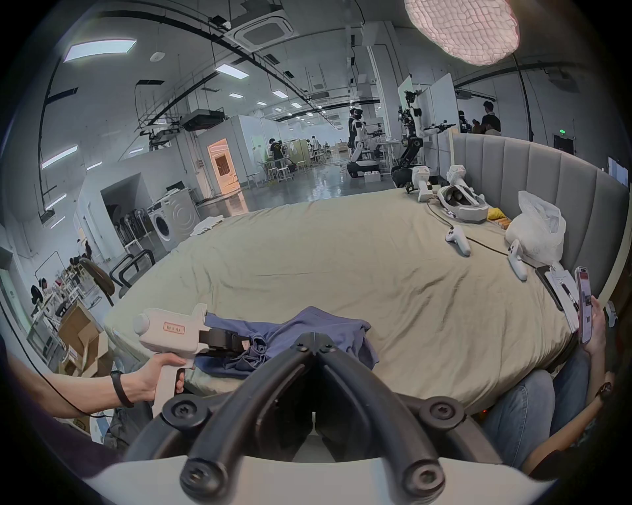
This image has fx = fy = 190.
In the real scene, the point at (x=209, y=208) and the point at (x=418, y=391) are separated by 632.1 cm, point to point.
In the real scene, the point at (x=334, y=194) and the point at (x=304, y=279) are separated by 294.0 cm, point to point.
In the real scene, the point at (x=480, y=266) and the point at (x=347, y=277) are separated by 38.5 cm, point to point.
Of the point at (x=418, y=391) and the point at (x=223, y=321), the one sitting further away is the point at (x=223, y=321).
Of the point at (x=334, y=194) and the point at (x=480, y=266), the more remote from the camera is the point at (x=334, y=194).
